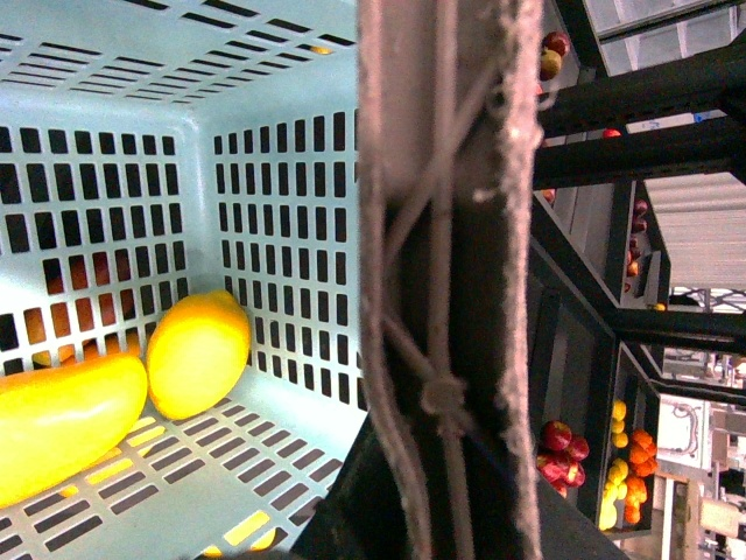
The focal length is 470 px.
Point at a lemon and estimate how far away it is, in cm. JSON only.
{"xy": [197, 349], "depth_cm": 29.3}
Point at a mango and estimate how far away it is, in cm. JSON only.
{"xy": [58, 419], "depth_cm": 23.6}
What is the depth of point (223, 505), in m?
0.247
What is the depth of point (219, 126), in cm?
30.1
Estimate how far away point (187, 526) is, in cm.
23.3
